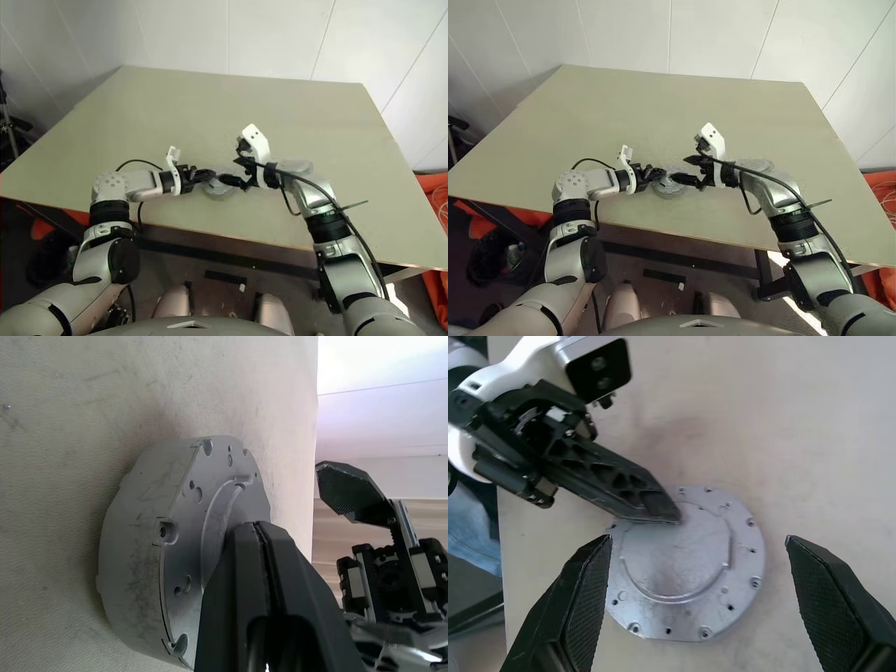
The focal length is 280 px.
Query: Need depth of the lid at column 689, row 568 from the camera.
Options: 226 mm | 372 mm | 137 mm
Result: 137 mm
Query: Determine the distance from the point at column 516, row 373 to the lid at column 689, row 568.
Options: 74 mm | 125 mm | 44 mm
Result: 125 mm
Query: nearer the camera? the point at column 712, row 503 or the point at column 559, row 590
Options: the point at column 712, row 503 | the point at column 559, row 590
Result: the point at column 559, row 590
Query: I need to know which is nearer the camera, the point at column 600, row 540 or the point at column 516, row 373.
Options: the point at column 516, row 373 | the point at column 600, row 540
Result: the point at column 600, row 540
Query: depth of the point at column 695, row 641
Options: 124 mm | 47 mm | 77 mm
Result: 124 mm
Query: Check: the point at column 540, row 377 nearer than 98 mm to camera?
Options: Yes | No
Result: No
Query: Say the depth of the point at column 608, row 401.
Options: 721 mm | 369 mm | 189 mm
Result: 189 mm
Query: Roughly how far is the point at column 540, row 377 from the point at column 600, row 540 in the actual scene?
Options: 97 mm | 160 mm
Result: 97 mm
